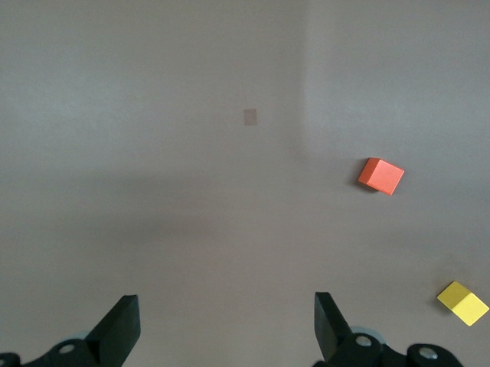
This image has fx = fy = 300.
Query: In the wrist image, what vertical offset does the orange cube seen at x=380, y=175 have from the end effector's pointing axis? No need to be exact.
Result: Measured in the wrist cam image, the orange cube seen at x=380, y=175's vertical distance from the end effector's aim line is 0.05 m up.
Query: Give the along-axis distance from the fingertip plane to the orange cube seen at x=380, y=175. No need to be exact.
Result: Ignoring sideways offset, the orange cube seen at x=380, y=175 is ahead of the fingertips along the approach axis by 0.36 m.
Query: How far left or right of the fingertips is the orange cube seen at x=380, y=175? No need to be exact.
Result: The side-to-side move that centers the gripper on the orange cube seen at x=380, y=175 is 0.24 m to the right.
